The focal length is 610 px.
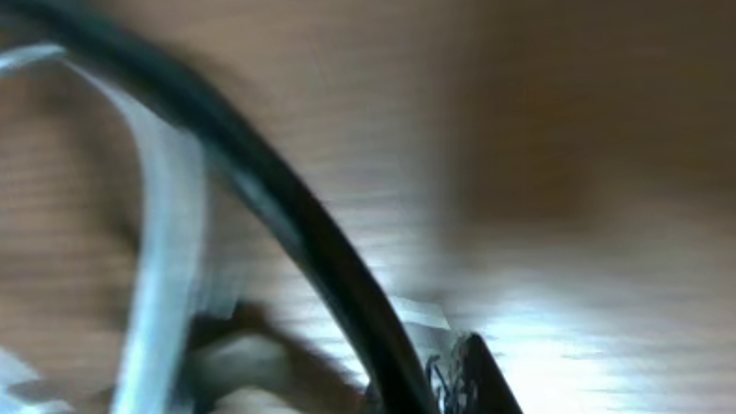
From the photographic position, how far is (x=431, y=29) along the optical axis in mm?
119

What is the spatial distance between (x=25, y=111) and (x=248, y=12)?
60 millimetres

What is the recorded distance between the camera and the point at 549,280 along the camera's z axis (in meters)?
0.122

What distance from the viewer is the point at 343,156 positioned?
128 millimetres

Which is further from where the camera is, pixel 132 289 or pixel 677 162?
pixel 132 289

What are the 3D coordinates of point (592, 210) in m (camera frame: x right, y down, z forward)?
(0.045, 0.001, 0.117)

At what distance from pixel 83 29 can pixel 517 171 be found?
0.100m

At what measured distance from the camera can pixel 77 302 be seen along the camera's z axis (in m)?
0.152

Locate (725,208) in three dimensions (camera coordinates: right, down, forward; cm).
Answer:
(6.8, 0.0, 11.0)

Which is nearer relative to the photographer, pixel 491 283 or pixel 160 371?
pixel 491 283

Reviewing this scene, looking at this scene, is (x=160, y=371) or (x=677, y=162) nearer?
(x=677, y=162)

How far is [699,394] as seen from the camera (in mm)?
118

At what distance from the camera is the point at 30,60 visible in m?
0.144

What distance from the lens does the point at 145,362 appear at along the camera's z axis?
149 mm

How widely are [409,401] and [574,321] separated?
0.195 ft

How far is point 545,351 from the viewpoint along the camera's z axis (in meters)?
0.124

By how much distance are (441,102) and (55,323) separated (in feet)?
0.355
